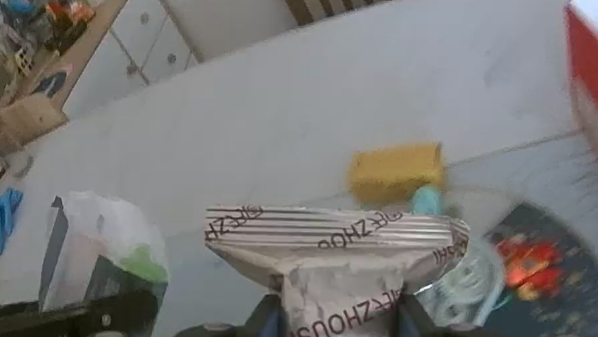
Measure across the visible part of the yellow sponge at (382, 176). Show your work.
Actual size ≈ 7.7 cm
Opposite edges: (346, 182), (445, 167)
Size in pixels = √((445 - 346)² + (182 - 167)²) = 100 px
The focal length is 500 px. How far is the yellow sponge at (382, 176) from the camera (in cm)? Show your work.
Depth = focal length · actual size / size in pixels = 500 · 7.7 / 100 = 38.5 cm
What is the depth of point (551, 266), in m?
0.30
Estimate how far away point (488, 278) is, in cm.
30.6
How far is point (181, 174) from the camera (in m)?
0.53
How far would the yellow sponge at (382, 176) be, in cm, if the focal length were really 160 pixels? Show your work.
Depth = focal length · actual size / size in pixels = 160 · 7.7 / 100 = 12.3 cm
